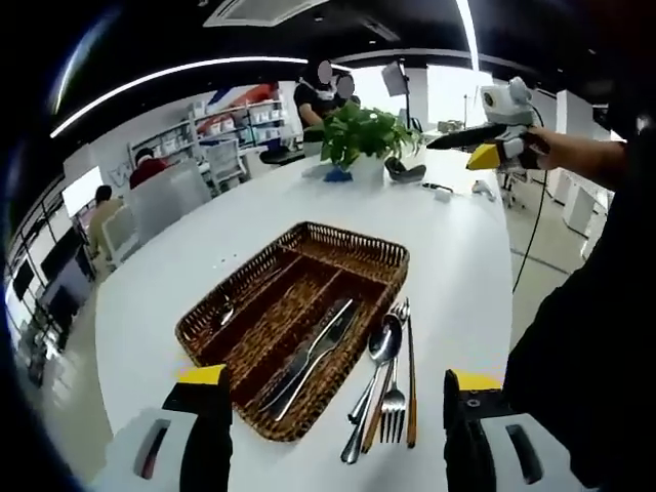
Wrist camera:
Do you think the point at column 260, row 361 or the point at column 299, row 137 is closer to the camera?
(a) the point at column 299, row 137
(b) the point at column 260, row 361
b

Depth estimate for the point at column 249, row 164, please.
(a) 12 feet
(b) 5 feet
(c) 19 feet
(d) 8 feet
d

What distance separates the point at column 196, row 131 from the camera?
(a) 45 feet
(b) 21 feet
(c) 10 feet
(d) 5 feet
c

How far does the point at column 434, row 98 lie from the point of view of this shot?
(a) 11 feet
(b) 21 feet
(c) 6 feet
(d) 39 feet
a

In this photo, does the point at column 372, row 422 lie less than 1 foot from the point the shot was taken from?
(a) No
(b) Yes
b

If I drew a straight line from the point at column 434, row 98 to the point at column 299, row 137, how long would it be?
(a) 6 feet
(b) 11 feet
b

is the point at column 207, row 212 closer than 4 feet to the camera
(a) No
(b) Yes
b

